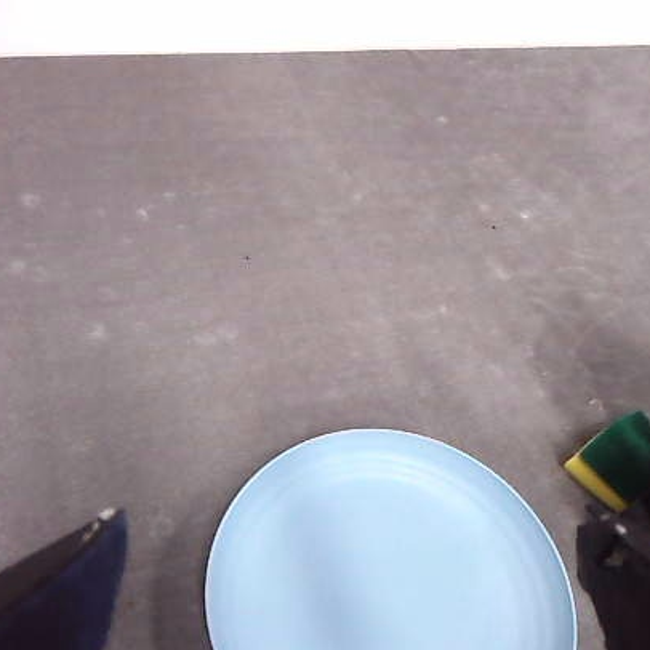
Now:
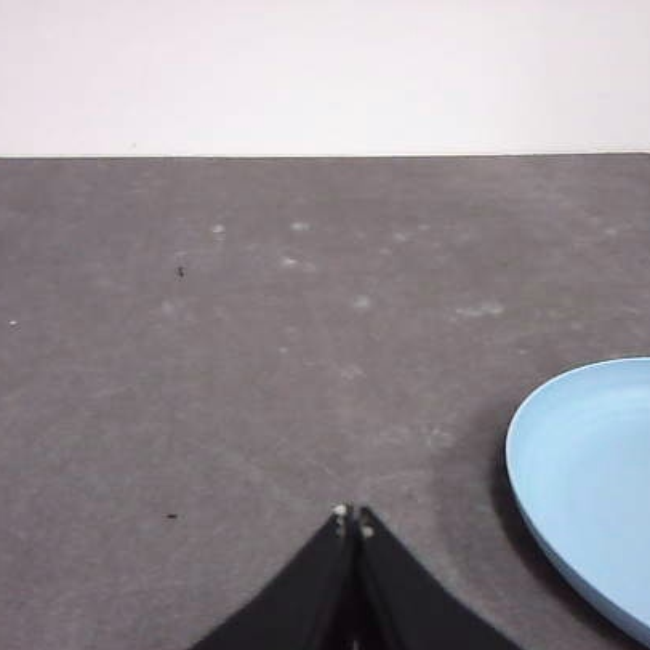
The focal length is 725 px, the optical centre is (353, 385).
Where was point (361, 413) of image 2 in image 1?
[90, 502]
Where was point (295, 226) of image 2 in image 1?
[25, 199]
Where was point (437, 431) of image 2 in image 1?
[161, 516]
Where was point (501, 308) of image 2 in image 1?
[236, 330]
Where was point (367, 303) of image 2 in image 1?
[102, 333]
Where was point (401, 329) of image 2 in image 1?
[136, 371]
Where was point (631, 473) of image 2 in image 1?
[316, 550]
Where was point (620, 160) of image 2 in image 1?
[385, 65]
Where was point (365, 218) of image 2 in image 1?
[106, 181]
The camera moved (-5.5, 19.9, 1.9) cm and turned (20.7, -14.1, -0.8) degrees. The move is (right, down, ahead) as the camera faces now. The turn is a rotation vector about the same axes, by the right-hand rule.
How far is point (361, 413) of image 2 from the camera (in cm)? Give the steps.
In image 1: (90, 502)
Lens distortion: small
Corrected for the turn = (90, 502) rotated by (-20.7, 14.1, 0.8) degrees = (256, 782)
Parallax in y = 782 - 413 = 369 px
Pixels from centre = 782 - 385 = 397 px
Depth = (focal length * move down - pixels from centre * move ahead) / parallax = (725 * 19.9 - 397 * 1.9) / 369 = (14427.5 - 754.3) / 369 = 13673.2 / 369 = 37.1 cm
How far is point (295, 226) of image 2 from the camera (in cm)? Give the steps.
In image 1: (25, 199)
Lens distortion: small
Corrected for the turn = (25, 199) rotated by (-20.7, 14.1, 0.8) degrees = (229, 467)
Parallax in y = 467 - 226 = 241 px
Pixels from centre = 467 - 385 = 82 px
Depth = (focal length * move down - pixels from centre * move ahead) / parallax = (725 * 19.9 - 82 * 1.9) / 241 = (14427.5 - 155.8) / 241 = 14271.7 / 241 = 59.2 cm
